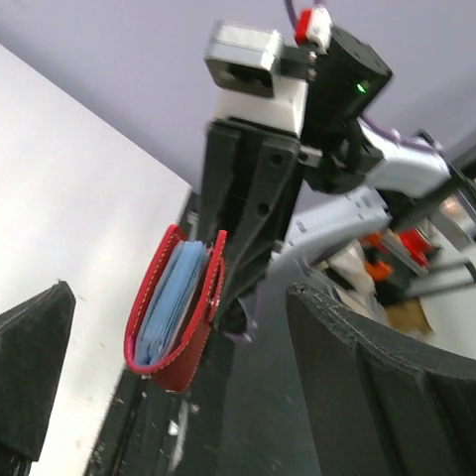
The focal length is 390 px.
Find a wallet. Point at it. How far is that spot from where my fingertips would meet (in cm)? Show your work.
Where the fingertips would meet: at (179, 291), depth ≈ 14.9 cm
Wallet: at (170, 322), depth ≈ 17.5 cm
Forward = object depth − fingertip depth = 17.5 − 14.9 = 2.6 cm
Right of the fingertips ≈ -0.5 cm
Down from the fingertips ≈ 1.7 cm
Straight-line distance = √(forward² + right² + down²) = √(2.6² + (-0.5)² + 1.7²) = 3.1 cm
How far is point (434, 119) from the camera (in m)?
0.694
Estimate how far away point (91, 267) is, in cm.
54.4
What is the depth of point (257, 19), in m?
0.645
